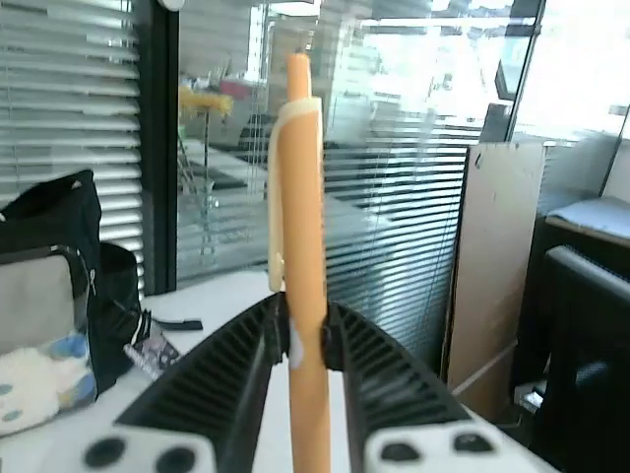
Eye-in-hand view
**Question:** Is distance camera to the spot at x=510, y=36 smaller than 200cm? (Y/N)
**Answer:** Y

**Question:** What's the depth of the spot at x=549, y=21 in this frame?
**Answer:** 104.4cm

**Question:** Is the spot at x=118, y=437 nearer to the camera than the spot at x=107, y=154, or the other way round?
**Answer:** the spot at x=118, y=437

**Question:** What is the distance between the camera and the spot at x=318, y=50?
**Answer:** 73.6cm

